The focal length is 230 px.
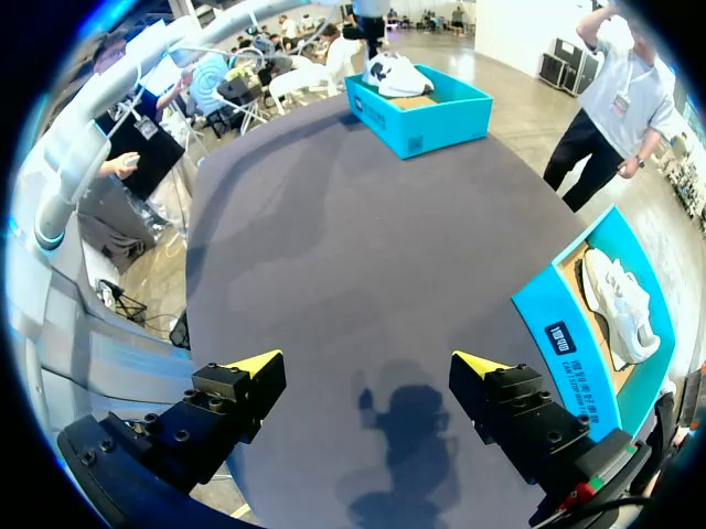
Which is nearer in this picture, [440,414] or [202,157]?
[440,414]

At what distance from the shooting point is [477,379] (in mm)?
86

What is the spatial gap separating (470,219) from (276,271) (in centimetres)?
41.0

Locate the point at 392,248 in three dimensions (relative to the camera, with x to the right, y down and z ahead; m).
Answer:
(0.044, -0.042, 0.431)

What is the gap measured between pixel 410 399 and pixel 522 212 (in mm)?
451

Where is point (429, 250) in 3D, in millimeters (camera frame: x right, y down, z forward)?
(114, -38, 421)

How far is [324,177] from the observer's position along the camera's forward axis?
1.769ft

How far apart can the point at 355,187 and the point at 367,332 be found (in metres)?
0.324

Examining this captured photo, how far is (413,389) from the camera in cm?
32.4

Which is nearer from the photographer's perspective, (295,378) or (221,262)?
(295,378)

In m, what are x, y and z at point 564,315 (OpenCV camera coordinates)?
(0.273, 0.063, 0.234)

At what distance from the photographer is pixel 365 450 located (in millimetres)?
289

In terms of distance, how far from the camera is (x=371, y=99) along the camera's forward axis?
492 millimetres

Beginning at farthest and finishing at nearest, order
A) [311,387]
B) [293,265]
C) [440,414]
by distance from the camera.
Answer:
1. [293,265]
2. [311,387]
3. [440,414]

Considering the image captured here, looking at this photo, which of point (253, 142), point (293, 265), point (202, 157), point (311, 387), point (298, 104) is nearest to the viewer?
point (311, 387)

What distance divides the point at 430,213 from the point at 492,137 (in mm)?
397

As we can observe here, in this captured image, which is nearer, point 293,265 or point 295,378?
point 295,378

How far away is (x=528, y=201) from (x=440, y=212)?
0.785 feet

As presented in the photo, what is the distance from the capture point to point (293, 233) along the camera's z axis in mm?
479

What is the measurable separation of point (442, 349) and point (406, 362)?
6.2 cm

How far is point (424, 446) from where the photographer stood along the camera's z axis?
11.03 inches

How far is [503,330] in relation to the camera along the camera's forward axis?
340 millimetres

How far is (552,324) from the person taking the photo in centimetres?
26.5
